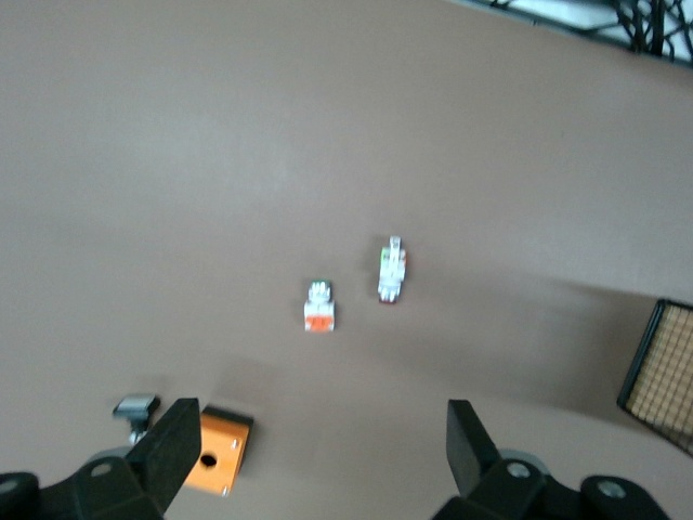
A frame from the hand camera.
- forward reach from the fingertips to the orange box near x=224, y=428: 35.8 centimeters.
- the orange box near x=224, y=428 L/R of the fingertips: Left.
